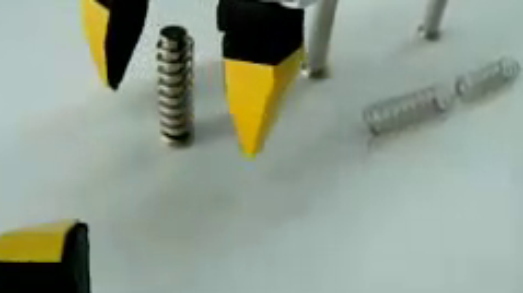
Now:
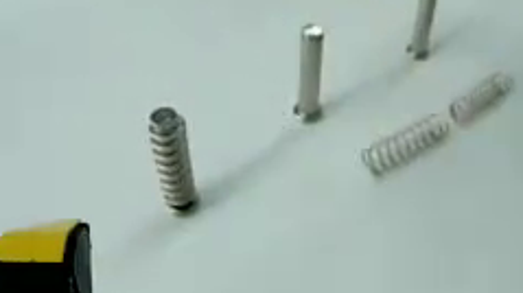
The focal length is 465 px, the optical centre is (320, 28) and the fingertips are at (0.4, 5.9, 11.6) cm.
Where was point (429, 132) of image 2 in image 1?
[433, 101]
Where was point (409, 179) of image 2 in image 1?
[409, 146]
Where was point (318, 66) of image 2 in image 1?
[330, 24]
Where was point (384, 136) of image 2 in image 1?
[387, 98]
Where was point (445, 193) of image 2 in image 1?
[444, 163]
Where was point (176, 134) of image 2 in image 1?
[184, 52]
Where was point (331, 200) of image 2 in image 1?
[331, 155]
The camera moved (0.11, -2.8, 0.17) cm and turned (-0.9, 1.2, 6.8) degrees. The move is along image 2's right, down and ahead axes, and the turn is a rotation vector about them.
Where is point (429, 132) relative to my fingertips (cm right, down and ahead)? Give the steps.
Same point in image 1: (433, 101)
Lens distortion: small
With the camera's turn undone = (433, 101) rotated by (0.9, -1.2, -6.8) degrees = (430, 80)
Disparity in y = 80 - 132 = -52 px
Pixels from centre = 80 - 28 = 52 px
Depth = (focal length * move down - pixels from centre * move ahead) / disparity = (465 * (-2.8) - 52 * 0.17) / (-52) = (-1302 - 8.84) / (-52) = -1310.84 / (-52) = 25.2 cm
Right of the camera ~ 6.2 cm
Down from the camera ~ 5.8 cm
Offset = (right, down, depth) - fingertips = (6.2, 5.8, 25.2) - (0.4, 5.9, 11.6) = (5.8, -0.1, 13.6) cm
Would the fingertips close on that exact spot? no
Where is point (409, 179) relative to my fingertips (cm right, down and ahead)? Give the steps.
Same point in image 1: (409, 146)
Lens distortion: too large to triangulate
Depth ~ 22.5 cm
Right of the camera ~ 4.5 cm
Down from the camera ~ 7.7 cm
Offset = (right, down, depth) - fingertips = (4.5, 7.7, 22.5) - (0.4, 5.9, 11.6) = (4.1, 1.8, 10.9) cm
Would the fingertips close on that exact spot? no
